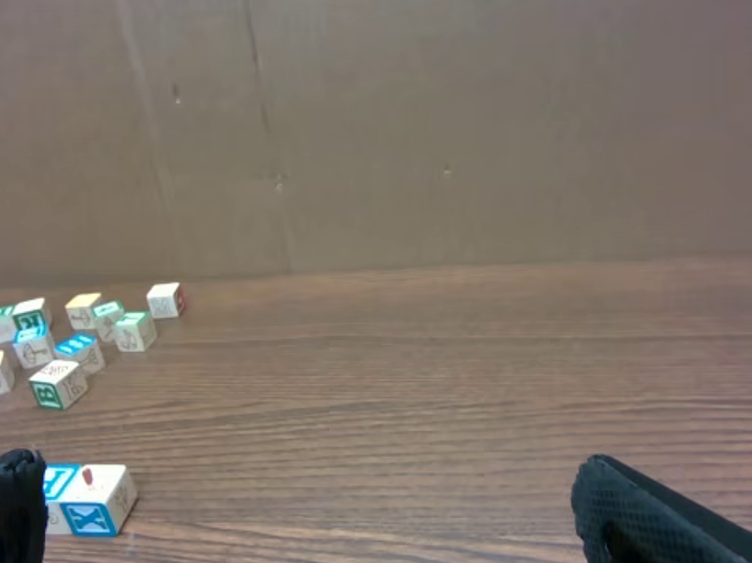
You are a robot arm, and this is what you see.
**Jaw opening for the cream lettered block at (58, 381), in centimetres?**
Around 4.4 centimetres, I'd say.

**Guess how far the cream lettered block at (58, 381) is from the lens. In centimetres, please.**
44.1 centimetres.

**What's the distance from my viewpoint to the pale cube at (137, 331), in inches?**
Around 20.4 inches.

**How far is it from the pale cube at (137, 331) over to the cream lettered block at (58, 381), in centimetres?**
They're about 9.4 centimetres apart.

